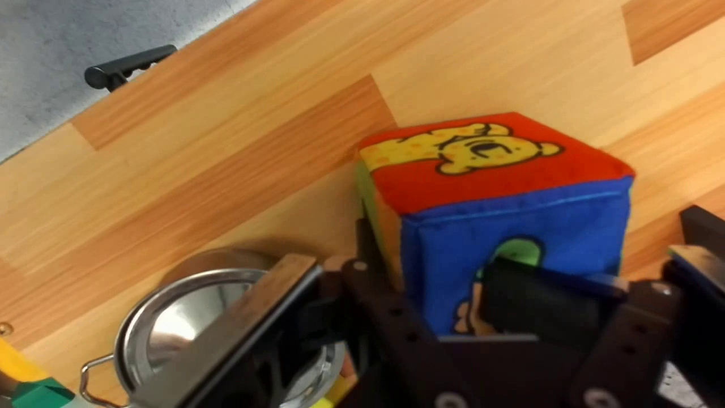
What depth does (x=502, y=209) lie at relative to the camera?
11.0 centimetres

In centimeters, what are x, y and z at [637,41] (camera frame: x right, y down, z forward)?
(11.7, -6.9, 17.6)

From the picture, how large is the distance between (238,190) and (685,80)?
0.208m

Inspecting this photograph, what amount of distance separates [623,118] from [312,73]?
0.142 metres

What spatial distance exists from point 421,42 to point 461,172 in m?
0.074

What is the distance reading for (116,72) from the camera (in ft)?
1.062

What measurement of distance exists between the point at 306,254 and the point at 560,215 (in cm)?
13.3

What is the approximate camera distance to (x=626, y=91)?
184mm

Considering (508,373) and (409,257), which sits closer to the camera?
(508,373)

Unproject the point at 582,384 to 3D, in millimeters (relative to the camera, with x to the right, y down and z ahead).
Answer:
(38, 31, 72)

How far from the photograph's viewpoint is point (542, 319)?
0.372ft

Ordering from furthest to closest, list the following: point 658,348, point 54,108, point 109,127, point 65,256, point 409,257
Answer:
1. point 54,108
2. point 65,256
3. point 109,127
4. point 409,257
5. point 658,348

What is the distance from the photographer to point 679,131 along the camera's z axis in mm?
193

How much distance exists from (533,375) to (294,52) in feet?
0.494

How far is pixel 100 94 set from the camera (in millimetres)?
706

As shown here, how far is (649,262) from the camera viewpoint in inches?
8.75

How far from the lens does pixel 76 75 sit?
27.17 inches

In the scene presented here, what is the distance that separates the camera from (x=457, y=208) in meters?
0.110

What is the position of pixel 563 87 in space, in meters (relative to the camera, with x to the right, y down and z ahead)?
(0.089, -0.052, 0.182)

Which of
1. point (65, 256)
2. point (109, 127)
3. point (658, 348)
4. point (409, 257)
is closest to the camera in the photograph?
point (658, 348)

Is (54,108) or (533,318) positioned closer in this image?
(533,318)

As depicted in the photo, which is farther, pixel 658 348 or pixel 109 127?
pixel 109 127

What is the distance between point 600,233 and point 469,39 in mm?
99
